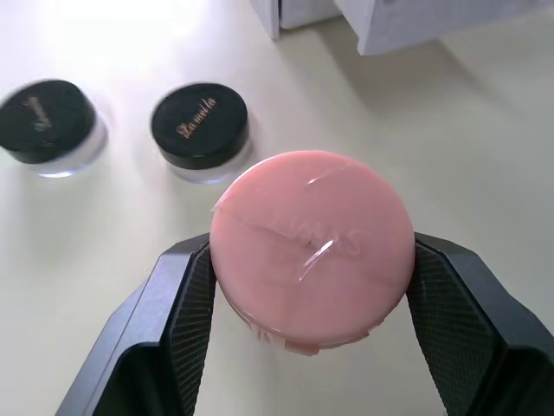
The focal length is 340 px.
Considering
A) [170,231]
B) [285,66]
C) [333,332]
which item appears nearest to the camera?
[333,332]

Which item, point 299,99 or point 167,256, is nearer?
point 167,256

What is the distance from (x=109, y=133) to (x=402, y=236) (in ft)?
0.603

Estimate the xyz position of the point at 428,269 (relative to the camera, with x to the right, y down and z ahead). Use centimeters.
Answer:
(3.5, 1.4, 7.7)

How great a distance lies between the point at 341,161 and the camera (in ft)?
0.297

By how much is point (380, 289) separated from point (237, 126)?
0.396 ft

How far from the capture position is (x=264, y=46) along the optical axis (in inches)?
9.17

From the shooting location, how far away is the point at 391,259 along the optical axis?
0.081 metres

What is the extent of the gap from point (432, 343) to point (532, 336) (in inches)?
0.89

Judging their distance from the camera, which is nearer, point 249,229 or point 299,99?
point 249,229

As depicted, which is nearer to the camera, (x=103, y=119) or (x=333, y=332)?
(x=333, y=332)

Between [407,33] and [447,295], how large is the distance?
0.121 metres

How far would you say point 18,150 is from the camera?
0.175 metres

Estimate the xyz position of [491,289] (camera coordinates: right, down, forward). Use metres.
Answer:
(0.040, 0.015, 0.063)

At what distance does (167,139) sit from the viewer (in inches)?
6.84

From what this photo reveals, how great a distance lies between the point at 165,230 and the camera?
0.171 meters

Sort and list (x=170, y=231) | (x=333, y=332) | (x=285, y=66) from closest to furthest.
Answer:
1. (x=333, y=332)
2. (x=170, y=231)
3. (x=285, y=66)

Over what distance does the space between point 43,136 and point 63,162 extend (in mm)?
16

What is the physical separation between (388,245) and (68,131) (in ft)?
0.558

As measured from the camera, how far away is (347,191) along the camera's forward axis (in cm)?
8.7

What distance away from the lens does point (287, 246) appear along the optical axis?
8.2 cm

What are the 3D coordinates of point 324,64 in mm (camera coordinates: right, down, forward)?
(31, -93, 221)

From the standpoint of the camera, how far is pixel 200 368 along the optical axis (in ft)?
0.242
